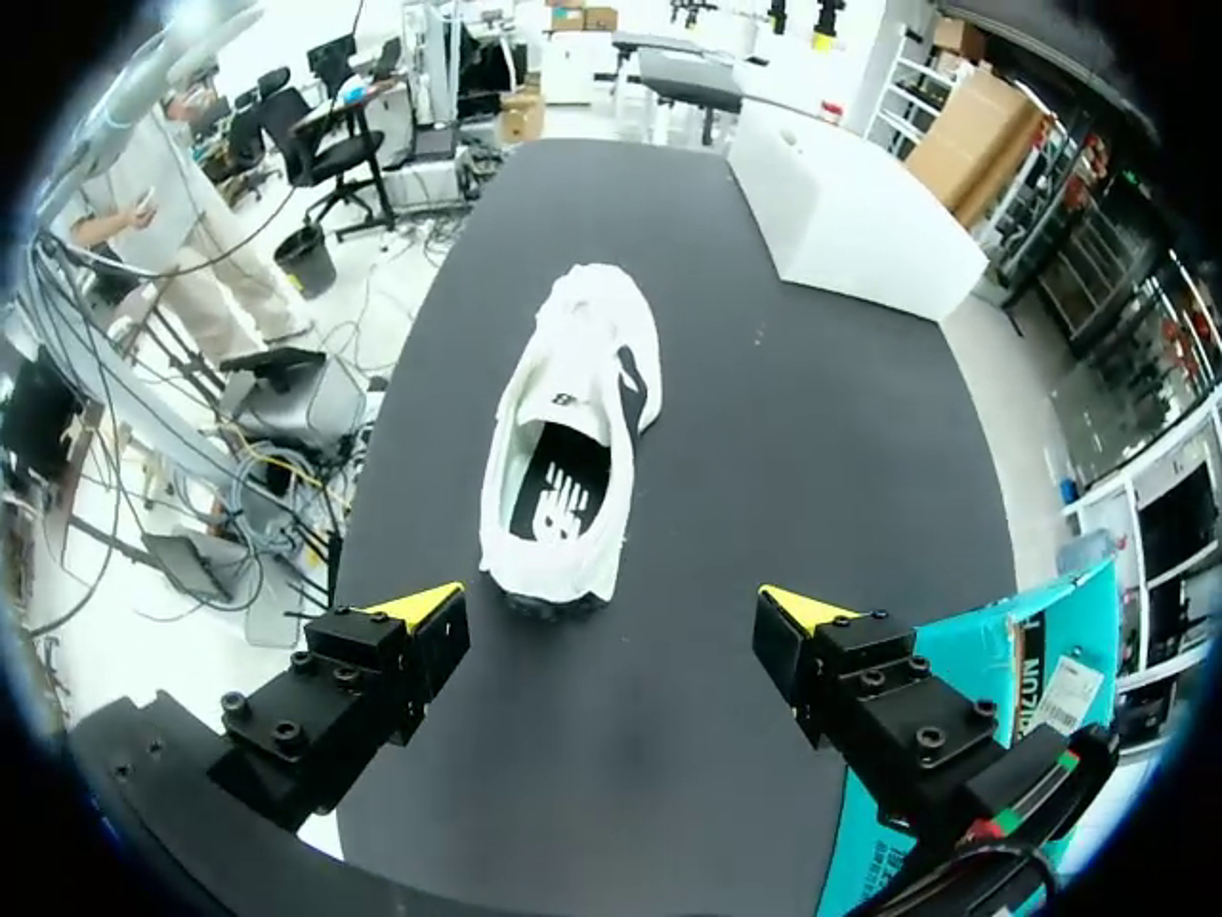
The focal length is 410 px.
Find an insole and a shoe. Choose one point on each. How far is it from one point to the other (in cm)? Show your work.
Insole: pixel (558, 505), depth: about 24.9 cm
Shoe: pixel (583, 392), depth: about 23.6 cm
Difference across the image: about 7.0 cm
Depth difference = 24.9 - 23.6 = 1.3 cm
Straight-line distance = sqrt(difference across the image^2 + depth difference^2) = sqrt(7.0^2 + 1.3^2) = 7.1 cm
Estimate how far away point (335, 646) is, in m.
0.065
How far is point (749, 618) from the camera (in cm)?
26.6
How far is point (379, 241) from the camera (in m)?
1.548
